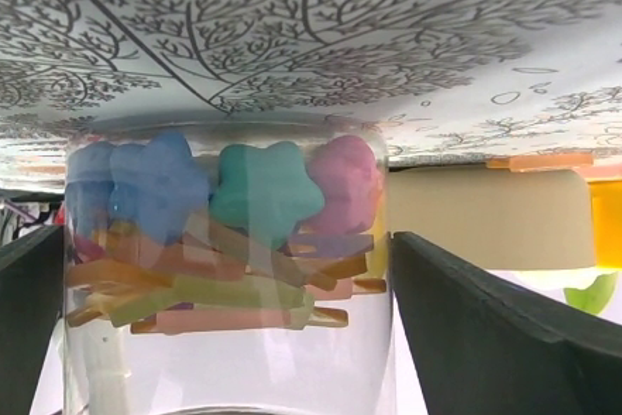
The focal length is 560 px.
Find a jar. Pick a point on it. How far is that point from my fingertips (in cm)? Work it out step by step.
Where the fingertips would meet: pixel (225, 238), depth ≈ 14.9 cm
Jar: pixel (230, 367), depth ≈ 11.1 cm
Ahead = object depth - fingertip depth = 11.1 - 14.9 = -3.8 cm
Right of the fingertips ≈ 0.1 cm
Down from the fingertips ≈ 2.1 cm
Total distance = √(ahead² + right² + down²) = √((-3.8)² + 0.1² + 2.1²) = 4.3 cm
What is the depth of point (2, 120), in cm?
11.9
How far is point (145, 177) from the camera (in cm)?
11.2
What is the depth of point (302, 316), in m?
0.114
